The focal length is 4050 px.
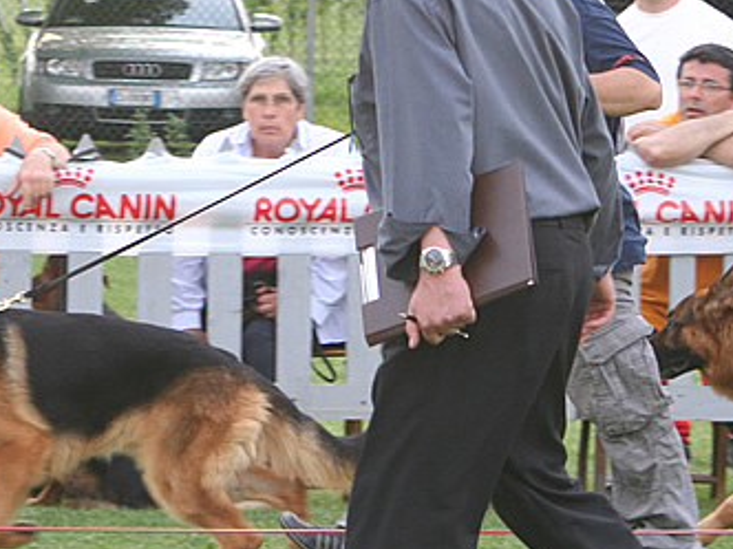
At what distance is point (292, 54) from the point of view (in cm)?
2929

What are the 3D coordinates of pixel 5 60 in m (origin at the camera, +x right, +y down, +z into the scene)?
(-2.96, -1.75, 33.28)

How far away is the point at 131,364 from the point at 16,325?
427 mm

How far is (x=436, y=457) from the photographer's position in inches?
297

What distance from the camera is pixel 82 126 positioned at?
2987cm

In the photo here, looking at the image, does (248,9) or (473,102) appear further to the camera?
(248,9)

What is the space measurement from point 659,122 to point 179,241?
69.3 inches

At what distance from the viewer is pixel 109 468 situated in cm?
1419

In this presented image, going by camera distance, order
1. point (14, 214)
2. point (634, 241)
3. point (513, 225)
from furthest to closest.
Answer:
point (14, 214) > point (634, 241) > point (513, 225)

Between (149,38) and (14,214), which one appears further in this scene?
(149,38)

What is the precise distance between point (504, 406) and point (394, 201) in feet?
1.67

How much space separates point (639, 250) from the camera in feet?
35.6

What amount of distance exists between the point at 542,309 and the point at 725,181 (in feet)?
21.7

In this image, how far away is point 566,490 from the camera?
312 inches

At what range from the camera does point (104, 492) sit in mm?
14278

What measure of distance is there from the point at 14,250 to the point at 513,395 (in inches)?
253

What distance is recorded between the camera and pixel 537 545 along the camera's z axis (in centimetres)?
800

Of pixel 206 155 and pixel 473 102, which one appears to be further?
pixel 206 155

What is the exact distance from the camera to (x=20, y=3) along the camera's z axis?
1297 inches

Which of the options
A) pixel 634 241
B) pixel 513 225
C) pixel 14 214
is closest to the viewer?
pixel 513 225

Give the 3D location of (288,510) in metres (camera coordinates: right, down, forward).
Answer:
(-0.24, 0.71, 12.27)

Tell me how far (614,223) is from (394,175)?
47.8 inches

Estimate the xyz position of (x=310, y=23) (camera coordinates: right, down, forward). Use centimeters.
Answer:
(-39, -175, 2825)
